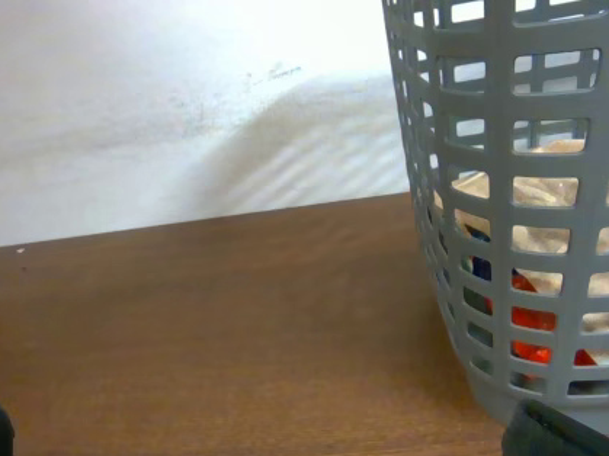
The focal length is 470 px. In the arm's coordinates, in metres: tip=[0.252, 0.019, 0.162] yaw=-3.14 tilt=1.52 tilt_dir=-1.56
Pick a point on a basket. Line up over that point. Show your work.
Basket: pixel (554, 79)
Where the gripper would land: below the picture
Offset right in the picture ≈ 0.221 m
Offset up in the picture ≈ 0.333 m
Picture right, in the arm's axes = (cos(yaw), sin(yaw)) = (cos(-3.14), sin(-3.14)) = (-1.000, -0.002)
Picture up, in the arm's axes = (-sin(yaw), cos(yaw)) = (0.002, -1.000)
Move = offset right × picture right + offset up × picture up = 0.221 × (-1.000, -0.002) + 0.333 × (0.002, -1.000) = (-0.220, -0.333) m
Target = tip + move = (0.252, 0.019) + (-0.220, -0.333) = (0.032, -0.314) m
Distance to move = √((-0.220)² + (-0.333)²) = 0.399 m
Lined up before the move (within 0.02 m)? 0.399 ≥ 0.02, so no
